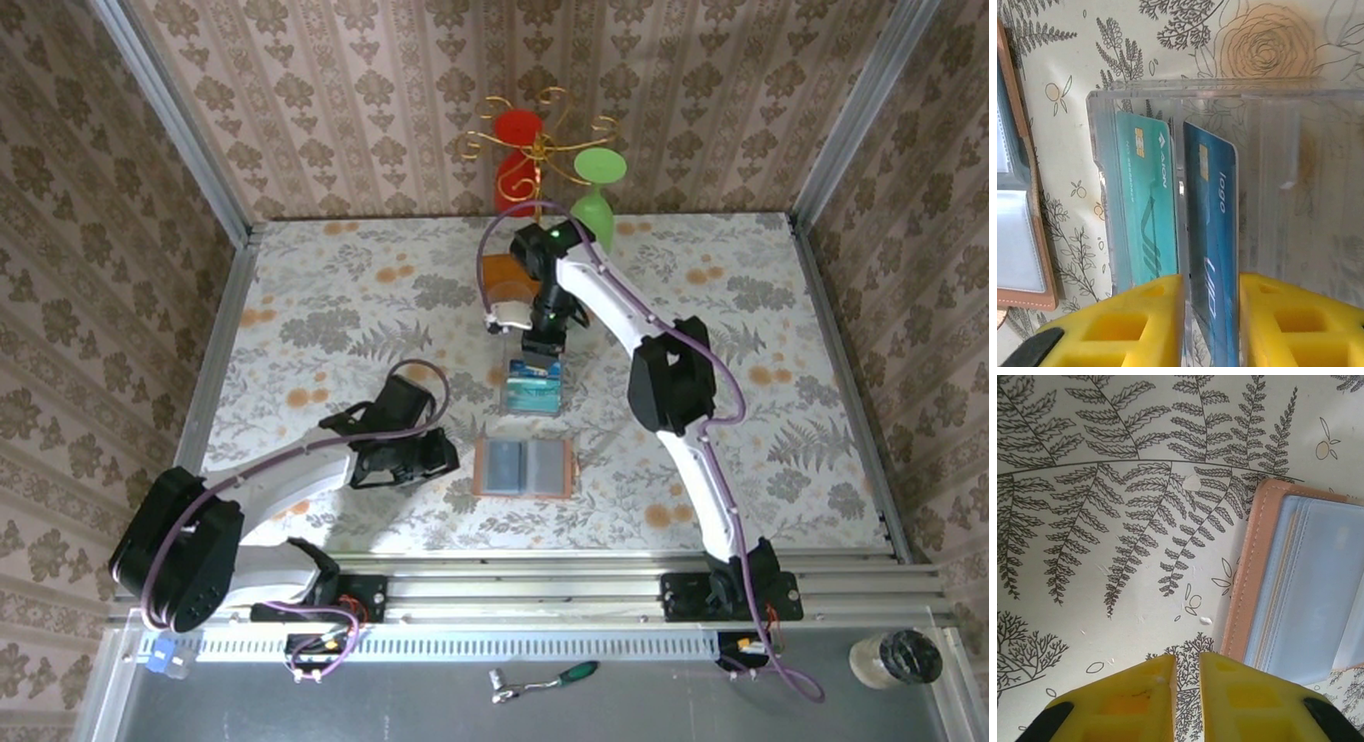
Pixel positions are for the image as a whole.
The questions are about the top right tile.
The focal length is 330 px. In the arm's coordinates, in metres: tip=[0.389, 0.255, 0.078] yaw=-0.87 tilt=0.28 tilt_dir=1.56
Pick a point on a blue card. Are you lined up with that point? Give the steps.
Blue card: at (1218, 231)
Spot straight below the gripper: (1213, 282)
Offset right in the picture: about 0.001 m
Offset up in the picture: about 0.017 m
Picture right, in the arm's axes = (cos(yaw), sin(yaw)) = (cos(-0.87), sin(-0.87)) = (0.645, -0.764)
Picture up, in the arm's axes = (-sin(yaw), cos(yaw)) = (0.764, 0.645)
Move = offset right * picture right + offset up * picture up = 0.001 * (0.645, -0.764) + 0.017 * (0.764, 0.645) = (0.014, 0.010) m
New position = tip + move = (0.389, 0.255) + (0.014, 0.010) = (0.403, 0.265) m
Length of the move = sqrt(0.014^2 + 0.010^2) = 0.017 m
Lined up (within 0.02 m)? 0.017 < 0.02, so yes
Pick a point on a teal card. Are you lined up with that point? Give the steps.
Teal card: at (1145, 205)
Spot straight below the gripper: (1213, 282)
Offset right in the picture: about -0.030 m
Offset up in the picture: about 0.012 m
Picture right, in the arm's axes = (cos(yaw), sin(yaw)) = (cos(-0.87), sin(-0.87)) = (0.645, -0.764)
Picture up, in the arm's axes = (-sin(yaw), cos(yaw)) = (0.764, 0.645)
Move = offset right * picture right + offset up * picture up = -0.030 * (0.645, -0.764) + 0.012 * (0.764, 0.645) = (-0.010, 0.031) m
New position = tip + move = (0.389, 0.255) + (-0.010, 0.031) = (0.379, 0.286) m
Length of the move = sqrt((-0.010)^2 + 0.031^2) = 0.033 m
Lined up (within 0.02 m)? 0.033 >= 0.02, so no
